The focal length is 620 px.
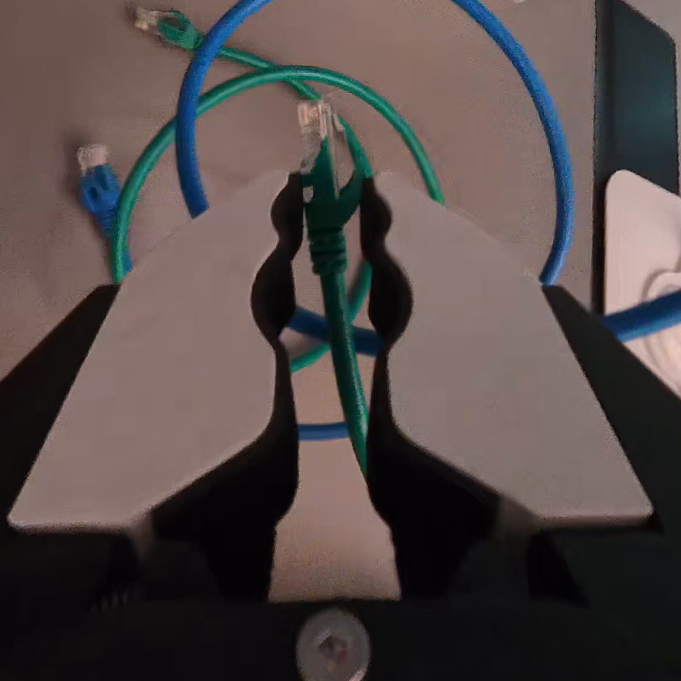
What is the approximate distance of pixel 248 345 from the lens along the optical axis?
8.7 centimetres

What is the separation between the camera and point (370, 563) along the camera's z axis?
0.34 meters

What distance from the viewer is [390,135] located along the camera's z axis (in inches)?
14.07

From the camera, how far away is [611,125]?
1.571 ft

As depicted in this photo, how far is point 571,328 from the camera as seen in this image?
0.292 feet

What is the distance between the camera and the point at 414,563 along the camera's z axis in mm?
329

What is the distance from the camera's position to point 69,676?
0.181ft

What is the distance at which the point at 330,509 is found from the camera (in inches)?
13.01
